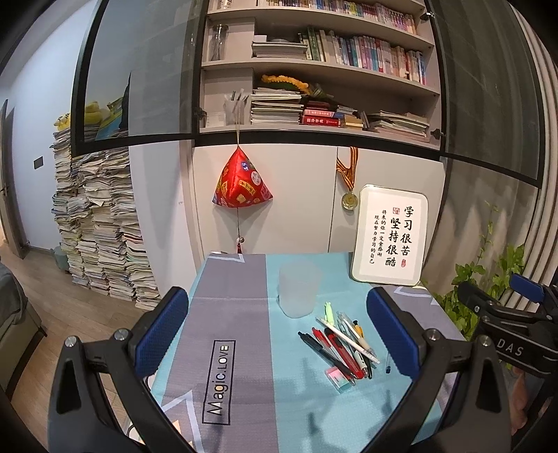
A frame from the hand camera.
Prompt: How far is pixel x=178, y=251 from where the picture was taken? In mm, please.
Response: 778 millimeters

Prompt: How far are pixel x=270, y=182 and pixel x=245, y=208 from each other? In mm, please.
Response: 134 millimeters

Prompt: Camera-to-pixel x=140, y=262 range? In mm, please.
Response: 904 millimeters

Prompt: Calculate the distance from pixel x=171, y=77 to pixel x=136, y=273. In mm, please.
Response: 933 millimeters

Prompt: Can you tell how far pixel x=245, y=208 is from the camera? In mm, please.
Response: 780 millimeters

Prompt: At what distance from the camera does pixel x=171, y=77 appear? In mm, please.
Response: 510 millimeters

